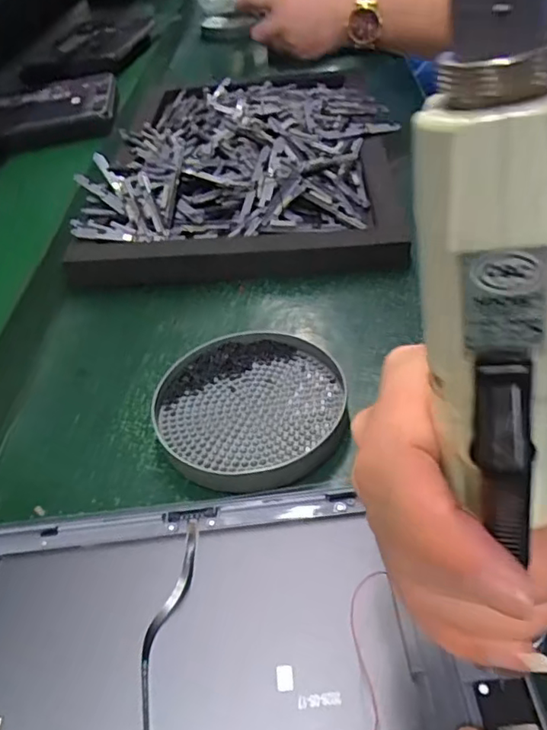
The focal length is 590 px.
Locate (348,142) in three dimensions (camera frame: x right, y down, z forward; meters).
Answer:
(0.072, -0.214, 0.564)

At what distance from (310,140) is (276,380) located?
28.8cm

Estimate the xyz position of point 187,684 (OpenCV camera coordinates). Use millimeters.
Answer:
(-34, 126, 231)

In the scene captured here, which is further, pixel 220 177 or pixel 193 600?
pixel 220 177

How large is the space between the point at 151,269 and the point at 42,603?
0.894ft

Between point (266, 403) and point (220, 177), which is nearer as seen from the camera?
point (266, 403)

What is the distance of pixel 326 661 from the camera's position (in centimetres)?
23.0

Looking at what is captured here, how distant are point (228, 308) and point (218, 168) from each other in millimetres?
150

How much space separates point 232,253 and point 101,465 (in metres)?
0.194

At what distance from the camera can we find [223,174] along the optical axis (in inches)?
20.29

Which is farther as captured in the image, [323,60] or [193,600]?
[323,60]

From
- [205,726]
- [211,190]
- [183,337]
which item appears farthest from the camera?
[211,190]

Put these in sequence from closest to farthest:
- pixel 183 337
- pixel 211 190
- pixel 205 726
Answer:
1. pixel 205 726
2. pixel 183 337
3. pixel 211 190

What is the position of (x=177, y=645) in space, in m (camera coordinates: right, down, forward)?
(-0.040, 0.116, 0.243)

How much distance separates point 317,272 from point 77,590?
11.25 inches

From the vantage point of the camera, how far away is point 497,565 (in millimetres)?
122

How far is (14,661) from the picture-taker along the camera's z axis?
24.3 cm

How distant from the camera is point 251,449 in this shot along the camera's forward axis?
1.081ft

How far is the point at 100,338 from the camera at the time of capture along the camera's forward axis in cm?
43.0

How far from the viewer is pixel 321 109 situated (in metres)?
0.610

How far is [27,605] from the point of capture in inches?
10.24

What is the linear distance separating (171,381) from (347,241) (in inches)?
7.18

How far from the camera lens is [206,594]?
258 millimetres
